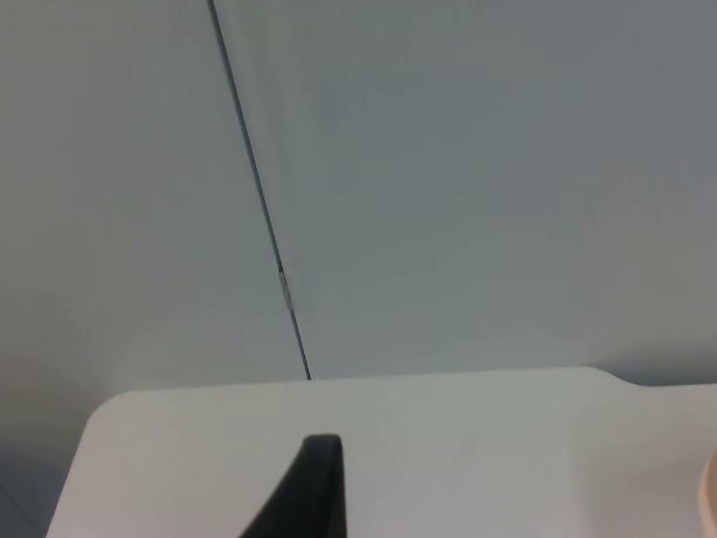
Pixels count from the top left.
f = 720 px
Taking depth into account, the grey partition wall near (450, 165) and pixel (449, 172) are 0.6 cm apart.
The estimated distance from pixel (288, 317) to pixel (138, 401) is 19.0 cm.
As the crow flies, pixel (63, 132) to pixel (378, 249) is 25.3 cm.
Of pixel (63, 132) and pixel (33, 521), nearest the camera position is pixel (63, 132).
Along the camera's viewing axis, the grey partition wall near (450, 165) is 53.6 cm out.
